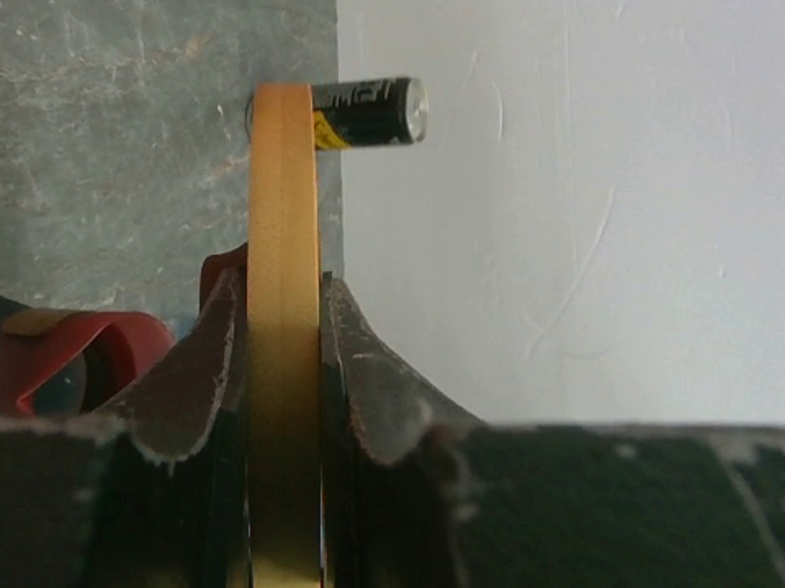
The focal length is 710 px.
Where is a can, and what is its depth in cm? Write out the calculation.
Position in the image: (370, 111)
Opposite edges: (368, 81), (373, 146)
Span in the image = √((373 - 368)² + (146 - 81)²) = 65 px
Actual span ≈ 5.3 cm
Distance = focal length × actual span / span in the image = 710 × 5.3 / 65 = 57.9 cm
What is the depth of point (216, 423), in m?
0.074
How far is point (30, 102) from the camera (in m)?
0.415
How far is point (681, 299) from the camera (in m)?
0.673
